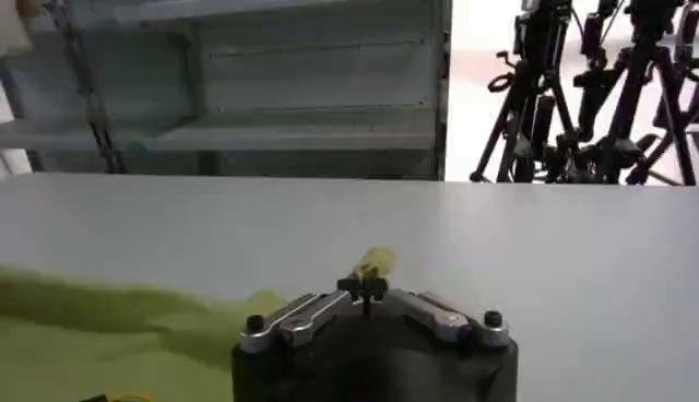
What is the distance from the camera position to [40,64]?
1534mm

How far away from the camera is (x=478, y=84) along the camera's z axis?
119.6 cm

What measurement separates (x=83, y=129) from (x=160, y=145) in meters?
0.47

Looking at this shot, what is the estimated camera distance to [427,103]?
4.065 feet

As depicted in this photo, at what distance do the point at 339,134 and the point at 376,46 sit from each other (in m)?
0.41

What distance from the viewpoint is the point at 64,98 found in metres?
1.58

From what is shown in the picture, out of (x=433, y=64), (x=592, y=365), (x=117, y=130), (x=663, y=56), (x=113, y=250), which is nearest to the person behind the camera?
(x=592, y=365)

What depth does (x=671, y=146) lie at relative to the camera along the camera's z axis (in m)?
1.08

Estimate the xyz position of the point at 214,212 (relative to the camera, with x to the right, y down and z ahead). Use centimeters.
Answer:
(-17.4, 0.6, 45.0)

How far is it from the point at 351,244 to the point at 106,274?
0.24m

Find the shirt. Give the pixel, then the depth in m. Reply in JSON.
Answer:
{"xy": [120, 340], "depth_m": 0.262}

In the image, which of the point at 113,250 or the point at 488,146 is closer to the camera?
the point at 113,250

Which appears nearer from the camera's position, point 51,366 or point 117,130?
point 51,366

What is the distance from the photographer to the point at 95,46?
38.57 inches

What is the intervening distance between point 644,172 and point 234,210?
1.16m

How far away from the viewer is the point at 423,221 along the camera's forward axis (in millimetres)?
395

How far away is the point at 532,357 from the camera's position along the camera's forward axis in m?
0.23

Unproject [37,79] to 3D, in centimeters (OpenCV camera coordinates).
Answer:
(-138.3, -56.2, 156.6)
